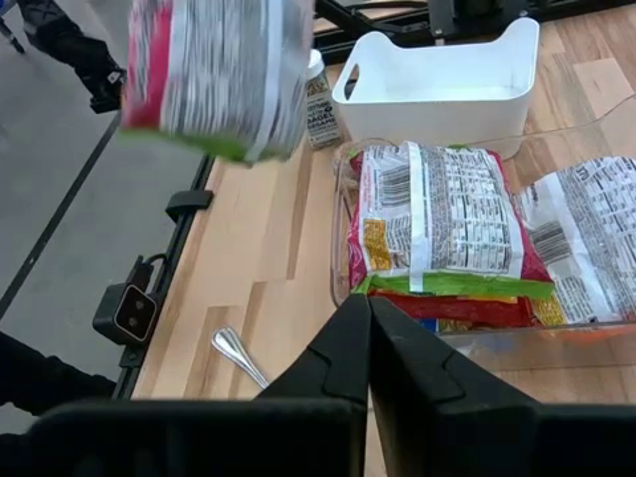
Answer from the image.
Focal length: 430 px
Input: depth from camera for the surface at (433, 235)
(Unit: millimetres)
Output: 248 millimetres
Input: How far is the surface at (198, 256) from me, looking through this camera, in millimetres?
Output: 483 millimetres
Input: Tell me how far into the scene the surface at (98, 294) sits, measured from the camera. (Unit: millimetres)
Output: 1748 millimetres
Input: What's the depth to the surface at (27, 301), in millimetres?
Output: 1856 millimetres
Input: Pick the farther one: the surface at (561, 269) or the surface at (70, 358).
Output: the surface at (70, 358)
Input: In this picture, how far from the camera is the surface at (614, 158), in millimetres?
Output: 274 millimetres
